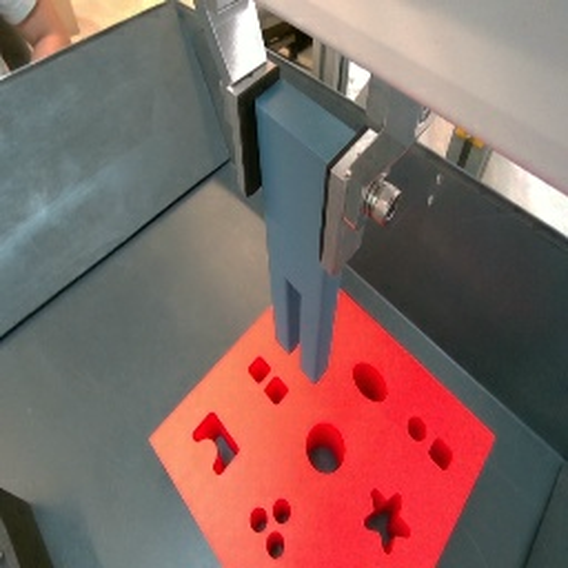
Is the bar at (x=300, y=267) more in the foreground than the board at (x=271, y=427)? Yes
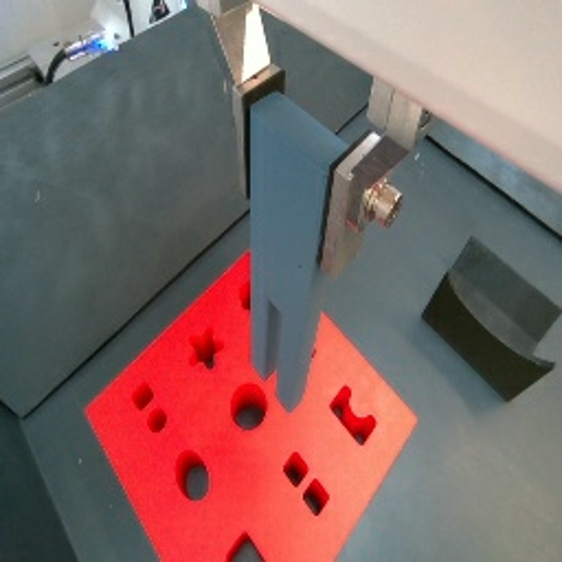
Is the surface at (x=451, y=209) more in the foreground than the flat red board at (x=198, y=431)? No
